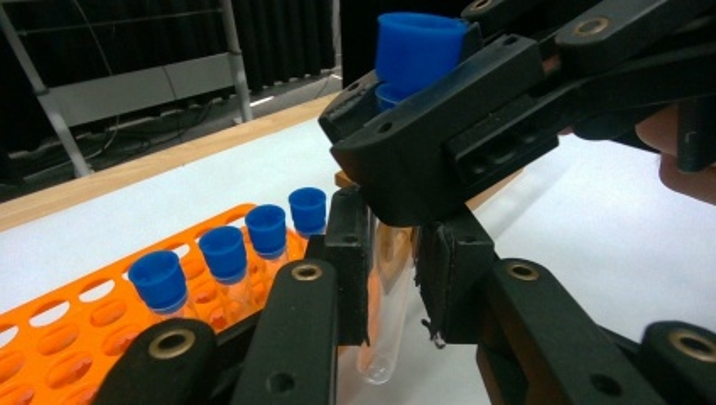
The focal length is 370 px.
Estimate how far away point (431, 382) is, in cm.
21.2
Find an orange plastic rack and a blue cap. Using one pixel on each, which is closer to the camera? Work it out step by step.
Orange plastic rack: pixel (75, 328), depth ≈ 18.8 cm
Blue cap: pixel (267, 215), depth ≈ 15.2 cm
Depths: 15.2 < 18.8
Closer to the camera: blue cap
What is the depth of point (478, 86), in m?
0.06
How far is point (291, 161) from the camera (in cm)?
41.9
